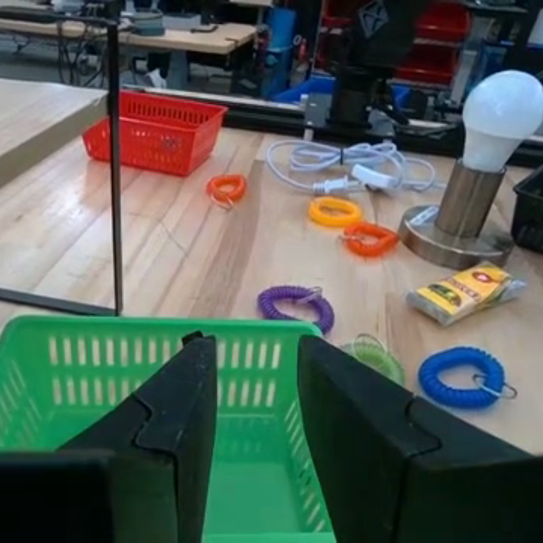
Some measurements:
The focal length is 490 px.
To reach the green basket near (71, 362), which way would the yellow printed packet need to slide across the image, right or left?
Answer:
left
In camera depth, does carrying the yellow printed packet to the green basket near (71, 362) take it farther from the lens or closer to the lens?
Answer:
closer
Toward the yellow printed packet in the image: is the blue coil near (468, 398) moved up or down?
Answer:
up
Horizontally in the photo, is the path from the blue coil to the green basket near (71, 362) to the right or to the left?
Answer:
left
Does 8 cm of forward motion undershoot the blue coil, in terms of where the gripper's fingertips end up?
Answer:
yes
